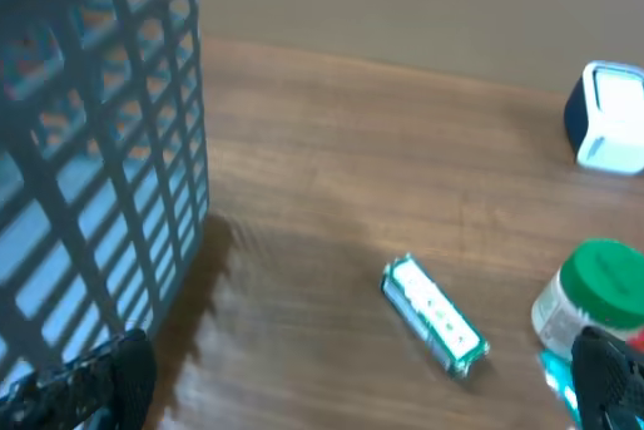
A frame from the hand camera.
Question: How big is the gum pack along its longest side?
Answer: Estimated 3.9 inches.

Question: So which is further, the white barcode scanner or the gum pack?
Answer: The white barcode scanner is the more distant one.

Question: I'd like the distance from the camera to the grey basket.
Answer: Roughly 6.0 inches from the viewpoint.

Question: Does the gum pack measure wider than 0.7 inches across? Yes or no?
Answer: yes

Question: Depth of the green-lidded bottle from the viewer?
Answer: 10.8 inches from the camera.

